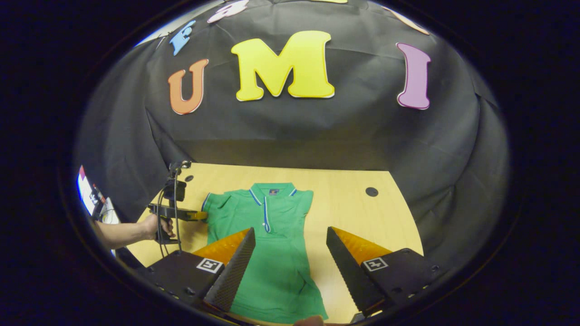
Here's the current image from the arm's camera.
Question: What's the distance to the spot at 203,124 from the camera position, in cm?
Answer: 53.6 centimetres

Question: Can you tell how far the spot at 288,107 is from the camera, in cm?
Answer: 45.0 centimetres

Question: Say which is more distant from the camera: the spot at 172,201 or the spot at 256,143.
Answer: the spot at 256,143

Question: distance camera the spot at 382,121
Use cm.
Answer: 41.2 centimetres

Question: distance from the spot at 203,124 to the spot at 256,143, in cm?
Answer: 27.5 centimetres

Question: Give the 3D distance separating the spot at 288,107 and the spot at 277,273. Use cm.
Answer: 55.7 centimetres

